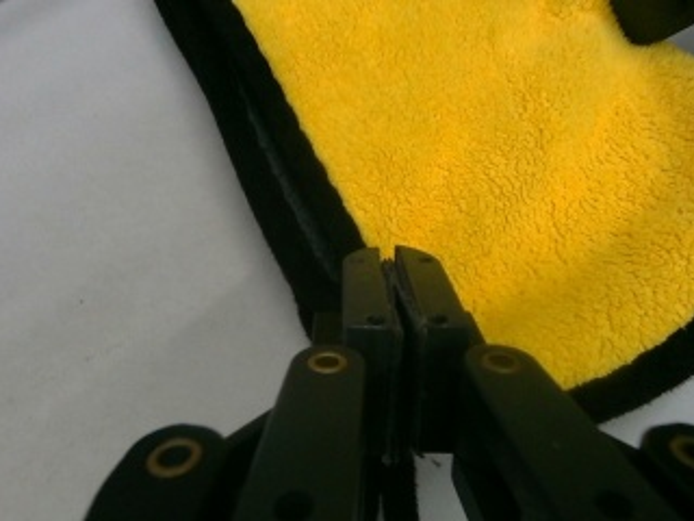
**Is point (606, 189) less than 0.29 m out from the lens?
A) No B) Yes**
B

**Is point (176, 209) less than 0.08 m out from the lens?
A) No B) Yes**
A

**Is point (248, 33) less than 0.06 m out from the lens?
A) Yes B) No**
B

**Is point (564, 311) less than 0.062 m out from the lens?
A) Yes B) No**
B

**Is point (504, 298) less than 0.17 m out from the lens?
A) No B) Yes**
B

